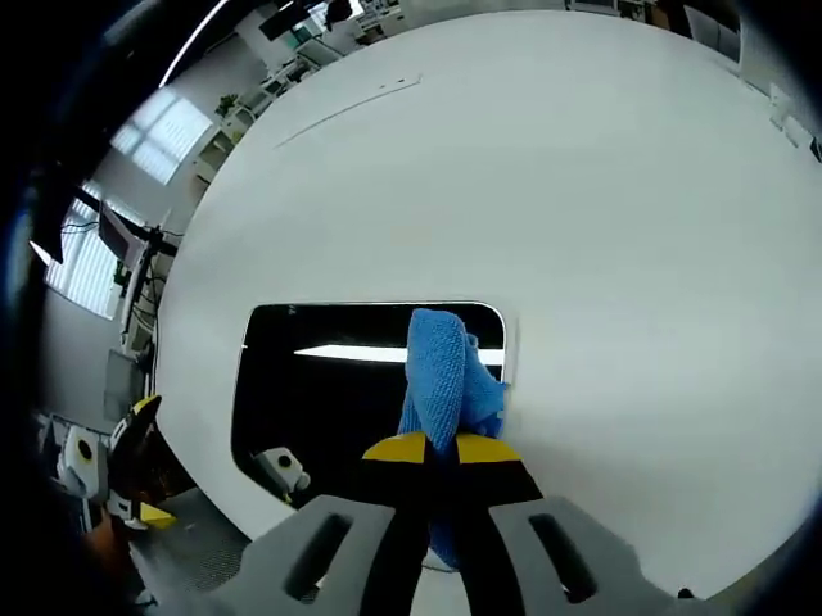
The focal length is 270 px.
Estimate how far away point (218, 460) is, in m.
0.194
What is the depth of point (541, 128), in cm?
17.9
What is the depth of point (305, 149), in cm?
32.7
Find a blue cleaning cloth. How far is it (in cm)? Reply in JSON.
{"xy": [452, 392], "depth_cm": 9.8}
